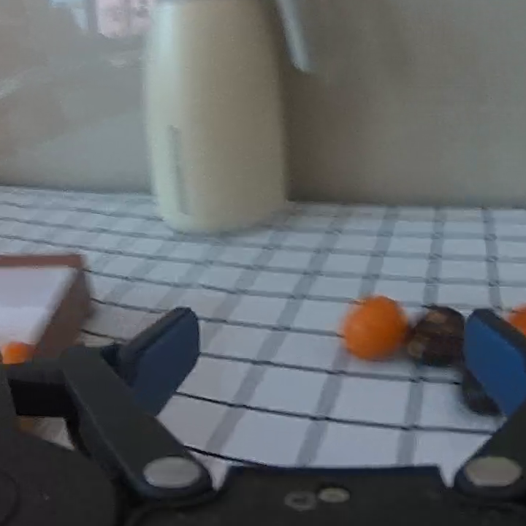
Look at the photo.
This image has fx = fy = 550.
<question>Suppose a robot must pull the dark round fruit at (435, 339), not push it, so it ends up further off-centre in the image. Which side of the dark round fruit at (435, 339) should the gripper hold, right or left?</question>
<answer>right</answer>
<question>The orange at (375, 326) sits toward which compass direction, west or east, if this photo was taken with the camera level and looking south?</question>
<answer>west</answer>
